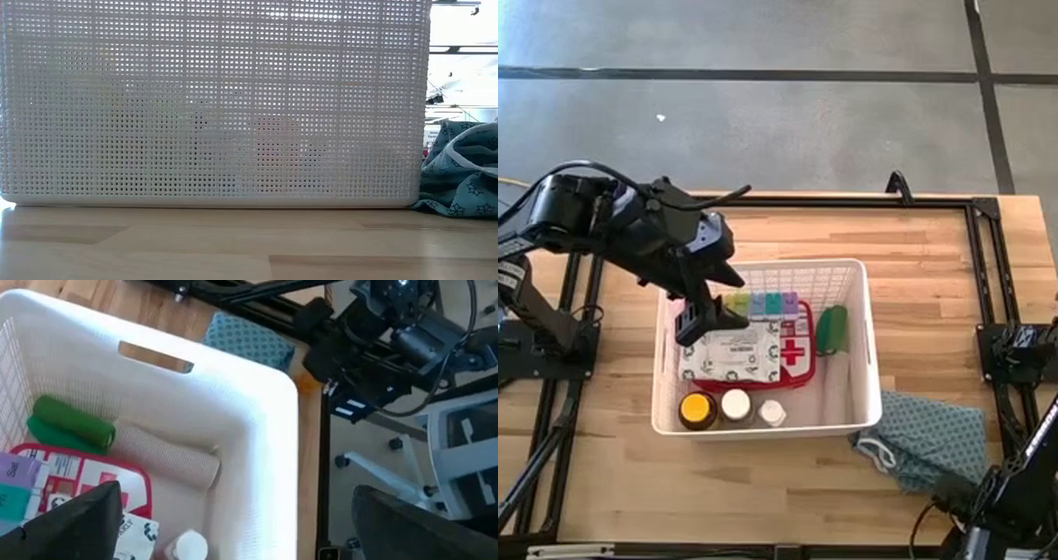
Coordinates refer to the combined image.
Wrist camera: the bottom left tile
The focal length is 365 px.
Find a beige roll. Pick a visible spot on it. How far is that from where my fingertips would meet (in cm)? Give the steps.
Where the fingertips would meet: at (243, 503), depth ≈ 11.0 cm
Beige roll: at (168, 454), depth ≈ 49.7 cm
Ahead = object depth − fingertip depth = 49.7 − 11.0 = 38.7 cm
Right of the fingertips ≈ -6.6 cm
Down from the fingertips ≈ 0.0 cm
Distance = √(ahead² + right² + down²) = √(38.7² + (-6.6)² + 0.0²) = 39.3 cm
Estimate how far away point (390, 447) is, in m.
1.836
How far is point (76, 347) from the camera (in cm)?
38.0
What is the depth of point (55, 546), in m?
0.068
